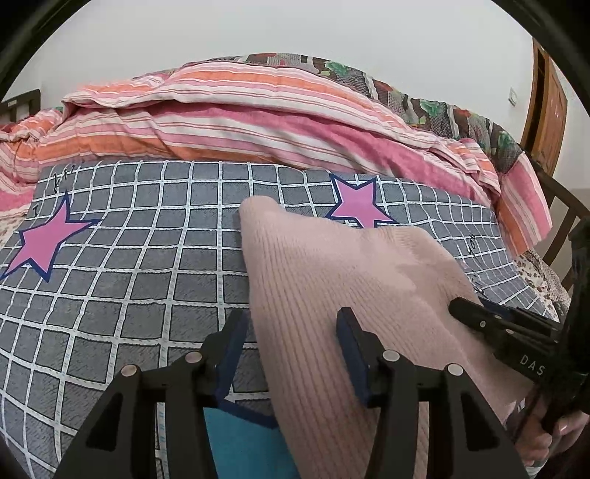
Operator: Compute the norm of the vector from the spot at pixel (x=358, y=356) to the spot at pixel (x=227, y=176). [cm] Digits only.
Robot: 28.2
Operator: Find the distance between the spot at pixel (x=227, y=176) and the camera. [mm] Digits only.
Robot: 291
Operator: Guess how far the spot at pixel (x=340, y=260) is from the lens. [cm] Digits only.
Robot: 17.8
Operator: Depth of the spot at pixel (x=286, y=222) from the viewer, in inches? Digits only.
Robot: 8.5
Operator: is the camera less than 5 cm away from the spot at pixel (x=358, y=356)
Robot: no
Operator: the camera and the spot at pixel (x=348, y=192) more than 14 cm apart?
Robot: yes
